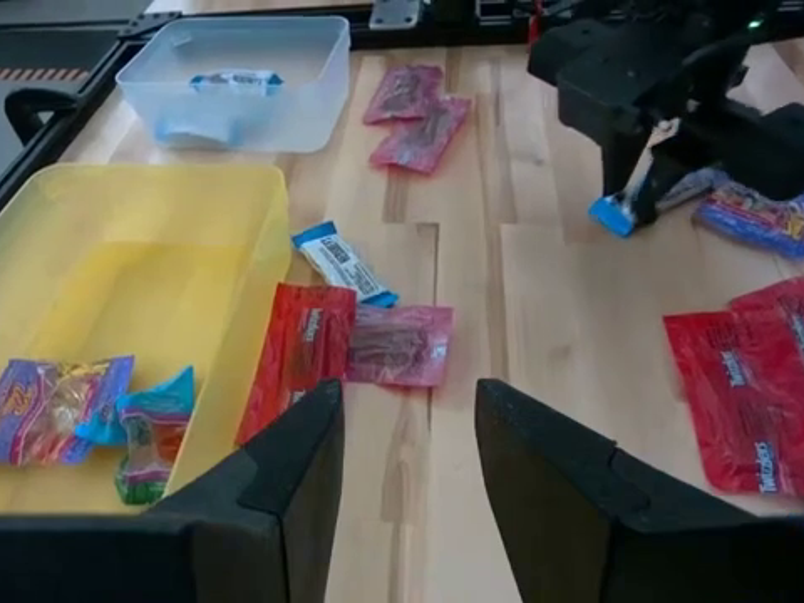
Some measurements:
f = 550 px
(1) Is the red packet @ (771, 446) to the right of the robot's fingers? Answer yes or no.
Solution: yes
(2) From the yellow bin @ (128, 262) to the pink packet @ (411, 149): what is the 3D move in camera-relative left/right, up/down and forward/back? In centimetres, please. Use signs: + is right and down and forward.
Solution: 21.5, -9.7, 4.7
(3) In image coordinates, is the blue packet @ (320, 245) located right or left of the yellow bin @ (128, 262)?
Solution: right
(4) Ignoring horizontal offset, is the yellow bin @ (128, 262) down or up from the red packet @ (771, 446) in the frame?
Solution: up
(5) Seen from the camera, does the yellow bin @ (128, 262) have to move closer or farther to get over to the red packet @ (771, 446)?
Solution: closer
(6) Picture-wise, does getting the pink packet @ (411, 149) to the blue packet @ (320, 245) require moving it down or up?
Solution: down
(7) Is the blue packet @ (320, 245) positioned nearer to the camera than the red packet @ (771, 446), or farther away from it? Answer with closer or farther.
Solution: farther
